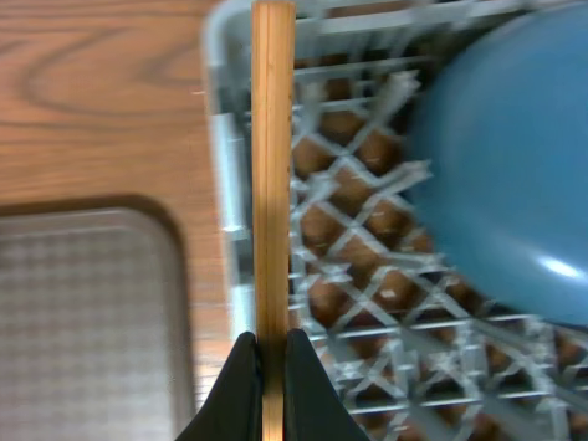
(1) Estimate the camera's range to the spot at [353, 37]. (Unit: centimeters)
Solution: 28.2
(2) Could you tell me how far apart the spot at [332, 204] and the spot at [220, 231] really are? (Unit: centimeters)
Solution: 9.0
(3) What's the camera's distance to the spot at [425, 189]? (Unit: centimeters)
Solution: 25.1
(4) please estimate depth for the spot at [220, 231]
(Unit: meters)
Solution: 0.315
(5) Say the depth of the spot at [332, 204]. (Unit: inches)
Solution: 12.4
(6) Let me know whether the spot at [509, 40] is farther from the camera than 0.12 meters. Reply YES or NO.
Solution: YES
